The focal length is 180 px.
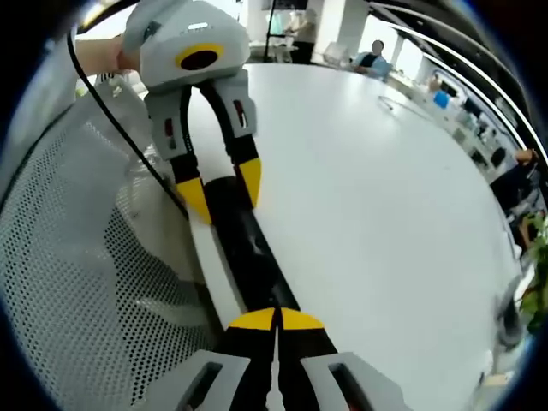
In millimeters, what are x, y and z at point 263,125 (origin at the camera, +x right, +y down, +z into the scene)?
(-19, -154, 260)

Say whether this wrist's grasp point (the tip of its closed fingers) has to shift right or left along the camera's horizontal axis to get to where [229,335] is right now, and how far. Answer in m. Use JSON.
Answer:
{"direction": "left", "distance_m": 0.032}

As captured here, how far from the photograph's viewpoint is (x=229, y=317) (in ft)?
0.416

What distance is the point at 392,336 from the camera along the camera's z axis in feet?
0.402

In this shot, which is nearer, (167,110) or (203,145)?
(167,110)

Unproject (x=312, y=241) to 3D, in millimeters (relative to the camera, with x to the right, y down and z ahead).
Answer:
(36, 18, 168)

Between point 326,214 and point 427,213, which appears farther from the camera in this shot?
point 427,213

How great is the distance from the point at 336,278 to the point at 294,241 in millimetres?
52

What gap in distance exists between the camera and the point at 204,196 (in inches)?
5.73

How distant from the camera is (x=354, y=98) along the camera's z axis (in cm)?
40.5

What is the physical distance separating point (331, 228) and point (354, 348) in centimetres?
11.9

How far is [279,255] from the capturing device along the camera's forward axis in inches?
6.21

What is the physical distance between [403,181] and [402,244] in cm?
12.2

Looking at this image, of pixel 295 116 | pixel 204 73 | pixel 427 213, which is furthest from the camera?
pixel 295 116

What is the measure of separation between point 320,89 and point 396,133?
24.0 centimetres

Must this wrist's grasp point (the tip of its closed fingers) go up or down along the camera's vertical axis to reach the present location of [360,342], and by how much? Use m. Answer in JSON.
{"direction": "down", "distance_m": 0.052}

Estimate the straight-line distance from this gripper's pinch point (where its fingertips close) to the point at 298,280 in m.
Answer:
0.023

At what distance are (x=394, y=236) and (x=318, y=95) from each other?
385mm

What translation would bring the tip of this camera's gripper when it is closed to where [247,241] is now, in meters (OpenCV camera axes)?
(-0.033, -0.039, 0.017)

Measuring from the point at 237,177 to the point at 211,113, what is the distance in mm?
210

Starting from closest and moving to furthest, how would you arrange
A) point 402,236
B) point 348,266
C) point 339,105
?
point 348,266 < point 402,236 < point 339,105

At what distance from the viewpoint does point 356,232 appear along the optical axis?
0.579 feet

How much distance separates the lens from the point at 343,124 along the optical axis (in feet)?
0.966

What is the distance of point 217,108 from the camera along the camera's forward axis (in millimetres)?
130

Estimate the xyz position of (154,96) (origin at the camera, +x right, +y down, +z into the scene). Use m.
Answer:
(-0.093, -0.097, 0.092)

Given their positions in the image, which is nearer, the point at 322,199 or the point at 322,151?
the point at 322,199

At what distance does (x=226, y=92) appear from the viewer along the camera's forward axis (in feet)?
0.382
